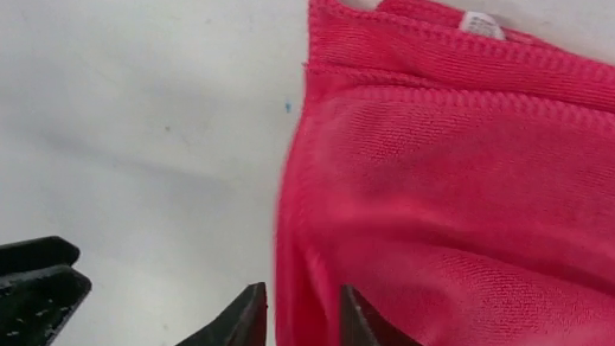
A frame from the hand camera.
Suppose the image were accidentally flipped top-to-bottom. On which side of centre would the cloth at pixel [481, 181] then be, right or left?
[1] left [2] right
[2] right
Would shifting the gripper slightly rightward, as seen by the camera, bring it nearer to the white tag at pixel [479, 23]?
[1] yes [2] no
[1] yes
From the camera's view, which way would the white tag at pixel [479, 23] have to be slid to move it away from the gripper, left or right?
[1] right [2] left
[1] right
